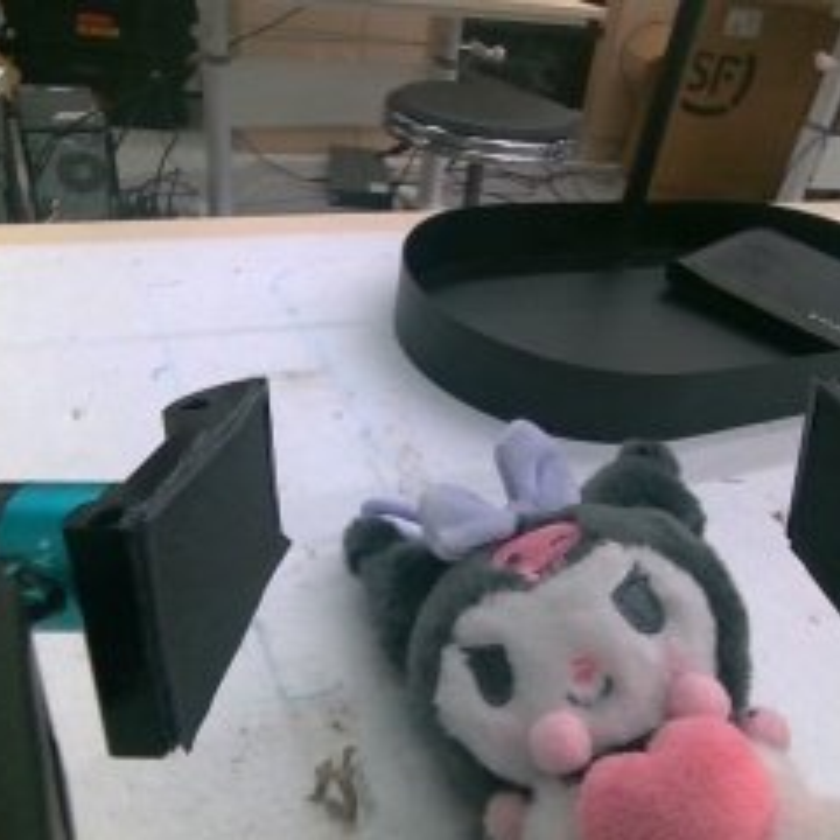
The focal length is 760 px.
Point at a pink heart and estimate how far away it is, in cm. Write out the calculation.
Pixel: (677, 792)
Endpoints: (586, 778), (768, 778)
Apparent size = 768 - 586 = 182 px
Actual size ≈ 2.5 cm
Distance = focal length · actual size / apparent size = 760 · 2.5 / 182 = 10.4 cm
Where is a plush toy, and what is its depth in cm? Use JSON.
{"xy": [558, 610], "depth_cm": 12.8}
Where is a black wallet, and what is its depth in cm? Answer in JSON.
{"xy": [764, 278], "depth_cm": 38.7}
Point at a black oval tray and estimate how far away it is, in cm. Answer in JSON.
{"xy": [547, 330], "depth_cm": 33.6}
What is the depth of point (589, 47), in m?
2.610
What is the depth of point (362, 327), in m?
0.316
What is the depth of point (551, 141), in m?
1.154
